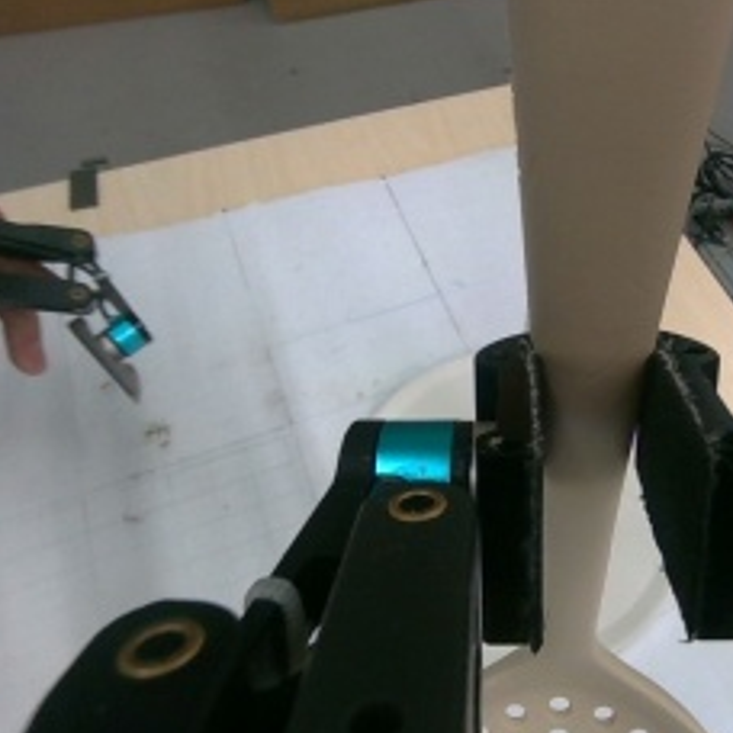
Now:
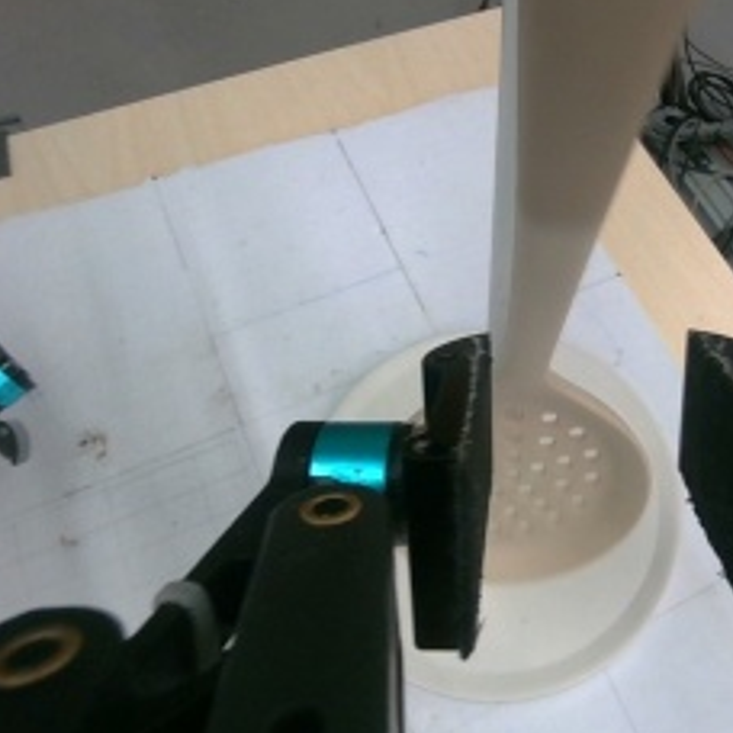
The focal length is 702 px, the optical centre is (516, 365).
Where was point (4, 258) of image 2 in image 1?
hidden
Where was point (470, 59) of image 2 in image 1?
[505, 121]
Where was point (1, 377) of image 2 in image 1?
[129, 329]
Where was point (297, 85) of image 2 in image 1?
[352, 138]
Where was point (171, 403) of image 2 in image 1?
[230, 402]
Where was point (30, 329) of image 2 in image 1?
hidden
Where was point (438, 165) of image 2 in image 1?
[475, 209]
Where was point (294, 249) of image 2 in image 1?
[344, 275]
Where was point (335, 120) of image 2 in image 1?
[385, 169]
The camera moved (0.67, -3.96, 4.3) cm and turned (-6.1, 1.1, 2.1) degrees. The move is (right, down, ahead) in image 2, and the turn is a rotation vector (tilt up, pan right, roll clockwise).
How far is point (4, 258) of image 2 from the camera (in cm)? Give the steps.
Match in image 1: hidden, so can't triangulate
Estimated depth ≈ 44.0 cm
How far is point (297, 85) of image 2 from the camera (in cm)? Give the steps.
Match in image 1: (352, 138)
Lens distortion: small
Corrected for the turn = (352, 138) rotated by (6.1, -1.1, -2.1) degrees = (321, 58)
Shift in y = 58 - 85 = -27 px
Pixels from centre = 58 - 365 = -307 px
Depth = (focal length * move down - pixels from centre * move ahead) / shift = (702 * (-3.96) - (-307) * 4.3) / (-27) = (-2779.92 - (-1320.1)) / (-27) = -1459.82 / (-27) = 54.1 cm
